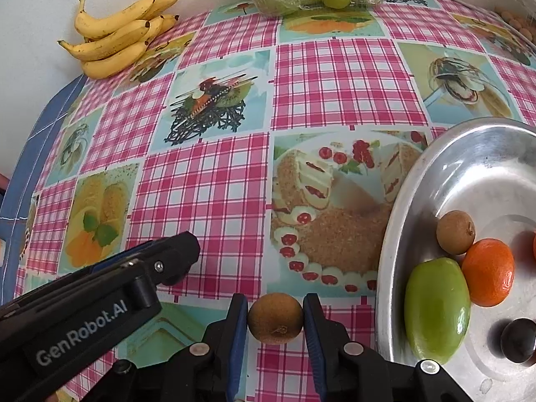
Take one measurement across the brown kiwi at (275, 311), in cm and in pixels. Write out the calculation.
Real size ~ 2.4 cm
Edges: (275, 292), (275, 345)
Apparent size = 345 - 292 = 53 px
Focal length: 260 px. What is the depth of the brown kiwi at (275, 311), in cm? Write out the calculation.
Depth = focal length * real size / apparent size = 260 * 2.4 / 53 = 11.8 cm
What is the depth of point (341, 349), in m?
0.077
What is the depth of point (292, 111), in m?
0.183
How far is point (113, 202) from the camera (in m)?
0.208
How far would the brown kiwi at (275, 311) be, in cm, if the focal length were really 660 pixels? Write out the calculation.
Depth = focal length * real size / apparent size = 660 * 2.4 / 53 = 29.9 cm
